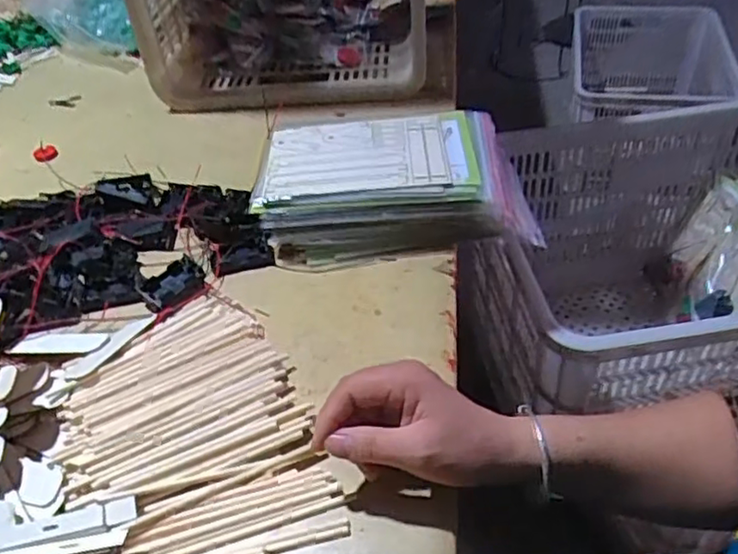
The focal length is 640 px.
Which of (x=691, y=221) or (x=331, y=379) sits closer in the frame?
(x=331, y=379)

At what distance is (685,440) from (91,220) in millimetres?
564

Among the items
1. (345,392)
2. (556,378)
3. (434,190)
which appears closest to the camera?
(345,392)

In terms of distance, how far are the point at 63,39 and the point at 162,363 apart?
0.791 m

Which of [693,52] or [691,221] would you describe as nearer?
[691,221]

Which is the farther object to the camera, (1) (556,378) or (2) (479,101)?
(2) (479,101)

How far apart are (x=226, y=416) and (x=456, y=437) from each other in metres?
0.182

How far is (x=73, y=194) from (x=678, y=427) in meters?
0.647

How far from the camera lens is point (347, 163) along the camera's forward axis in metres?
0.638

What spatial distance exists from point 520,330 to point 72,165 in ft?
2.007

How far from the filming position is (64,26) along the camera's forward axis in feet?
3.459

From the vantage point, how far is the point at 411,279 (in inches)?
23.73

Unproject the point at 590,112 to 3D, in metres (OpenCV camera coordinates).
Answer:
(0.575, -0.428, 1.673)

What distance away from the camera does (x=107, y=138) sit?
2.787 ft

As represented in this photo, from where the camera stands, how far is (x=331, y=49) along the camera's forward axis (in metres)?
0.925

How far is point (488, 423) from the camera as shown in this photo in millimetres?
423

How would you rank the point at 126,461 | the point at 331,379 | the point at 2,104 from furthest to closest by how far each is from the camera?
the point at 2,104, the point at 331,379, the point at 126,461

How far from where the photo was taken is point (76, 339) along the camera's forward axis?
1.885 feet

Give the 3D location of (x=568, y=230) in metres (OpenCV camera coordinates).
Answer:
(0.334, -0.078, 1.077)

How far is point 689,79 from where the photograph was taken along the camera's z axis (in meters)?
1.848

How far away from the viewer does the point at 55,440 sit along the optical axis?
1.633 feet

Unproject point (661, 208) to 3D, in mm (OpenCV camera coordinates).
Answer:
(481, -113, 1062)

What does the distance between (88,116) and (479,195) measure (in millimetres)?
610
